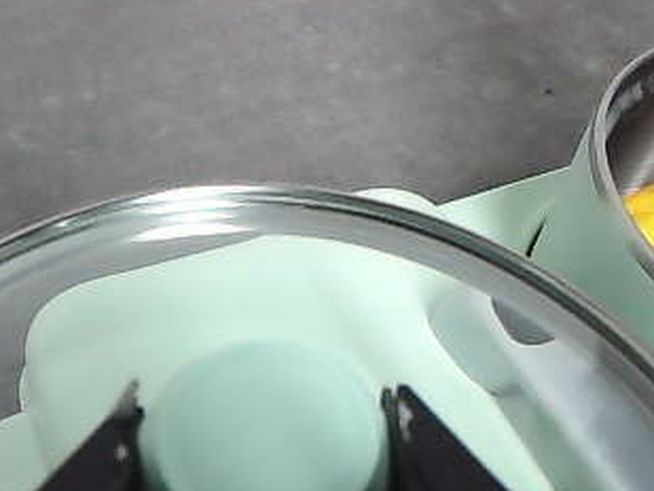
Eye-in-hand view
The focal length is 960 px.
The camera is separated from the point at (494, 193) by 43.2 cm.
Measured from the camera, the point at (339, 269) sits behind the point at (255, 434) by 8.1 cm.
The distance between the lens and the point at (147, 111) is 49.5 cm.
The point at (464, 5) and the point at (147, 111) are 21.1 cm apart.
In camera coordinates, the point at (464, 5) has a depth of 58.2 cm.
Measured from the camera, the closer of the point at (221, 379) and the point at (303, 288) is the point at (221, 379).
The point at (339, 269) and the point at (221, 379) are 7.8 cm apart.
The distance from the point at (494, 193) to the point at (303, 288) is 25.8 cm.
